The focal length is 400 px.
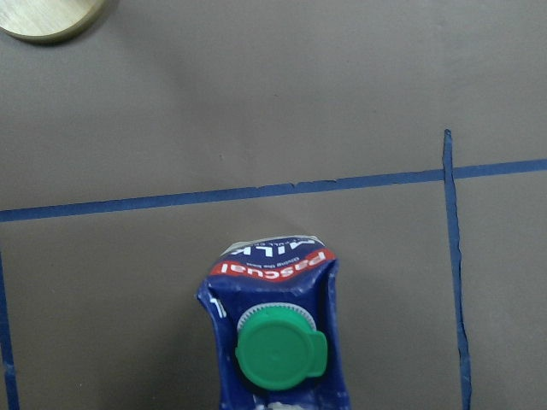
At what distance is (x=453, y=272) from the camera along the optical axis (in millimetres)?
348

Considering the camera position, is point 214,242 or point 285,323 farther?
point 214,242

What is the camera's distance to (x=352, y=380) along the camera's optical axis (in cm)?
35.0

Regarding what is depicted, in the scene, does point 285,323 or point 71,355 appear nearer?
point 285,323

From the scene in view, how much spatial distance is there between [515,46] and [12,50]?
438 millimetres

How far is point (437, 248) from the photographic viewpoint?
1.141ft

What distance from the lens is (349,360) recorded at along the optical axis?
35.0 centimetres

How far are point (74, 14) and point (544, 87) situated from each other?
40.8 centimetres

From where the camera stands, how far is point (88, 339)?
1.150ft

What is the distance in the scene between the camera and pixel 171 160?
13.64 inches

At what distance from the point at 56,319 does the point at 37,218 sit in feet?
0.30

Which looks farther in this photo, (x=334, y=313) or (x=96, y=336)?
(x=96, y=336)

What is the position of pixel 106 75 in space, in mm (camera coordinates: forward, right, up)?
(345, -145, 114)

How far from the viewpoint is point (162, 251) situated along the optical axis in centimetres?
34.8

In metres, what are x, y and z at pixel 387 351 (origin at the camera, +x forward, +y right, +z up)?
(0.350, 0.100, -0.127)

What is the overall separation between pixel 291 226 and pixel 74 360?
0.23 metres

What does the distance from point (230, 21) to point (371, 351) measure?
313 mm

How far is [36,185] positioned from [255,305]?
0.905 feet

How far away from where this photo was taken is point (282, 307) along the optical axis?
16.4 centimetres

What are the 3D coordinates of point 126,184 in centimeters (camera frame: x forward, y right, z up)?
(34.7, -12.9, 2.0)

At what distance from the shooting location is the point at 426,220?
347mm
